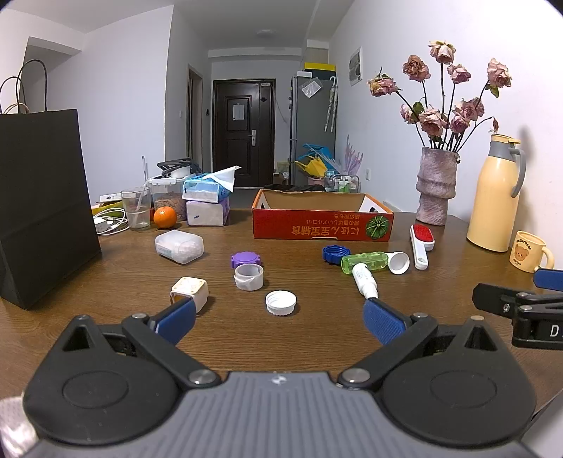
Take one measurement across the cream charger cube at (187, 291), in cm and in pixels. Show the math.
Real size ≈ 5.2 cm
Edge pixels: (172, 285), (207, 299)
Size in the image = √((207 − 172)² + (299 − 285)²) = 38 px
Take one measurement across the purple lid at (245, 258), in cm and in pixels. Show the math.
Real size ≈ 5.3 cm
Edge pixels: (230, 261), (260, 257)
Size in the image = √((260 − 230)² + (261 − 257)²) = 30 px
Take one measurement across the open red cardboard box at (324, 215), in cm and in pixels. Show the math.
Real size ≈ 32.9 cm
Edge pixels: (251, 213), (393, 218)
Size in the image = √((393 − 251)² + (218 − 213)²) = 142 px
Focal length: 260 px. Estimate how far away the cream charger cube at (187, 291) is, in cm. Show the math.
Distance from the camera = focal length × real size ÷ size in the image = 260 × 5.2 ÷ 38 = 35.6 cm
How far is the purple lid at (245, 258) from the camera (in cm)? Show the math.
Distance from the camera = focal length × real size ÷ size in the image = 260 × 5.3 ÷ 30 = 45.9 cm
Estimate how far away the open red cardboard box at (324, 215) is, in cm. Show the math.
Distance from the camera = focal length × real size ÷ size in the image = 260 × 32.9 ÷ 142 = 60.2 cm
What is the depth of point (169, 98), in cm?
255.5
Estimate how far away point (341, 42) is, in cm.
244.7
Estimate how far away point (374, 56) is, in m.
1.64
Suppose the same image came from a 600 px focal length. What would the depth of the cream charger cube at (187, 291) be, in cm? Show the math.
Distance from the camera = focal length × real size ÷ size in the image = 600 × 5.2 ÷ 38 = 82.1 cm
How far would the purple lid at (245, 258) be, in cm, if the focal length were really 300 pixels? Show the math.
Distance from the camera = focal length × real size ÷ size in the image = 300 × 5.3 ÷ 30 = 53.0 cm
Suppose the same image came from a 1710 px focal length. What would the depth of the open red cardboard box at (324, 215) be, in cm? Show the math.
Distance from the camera = focal length × real size ÷ size in the image = 1710 × 32.9 ÷ 142 = 396.2 cm
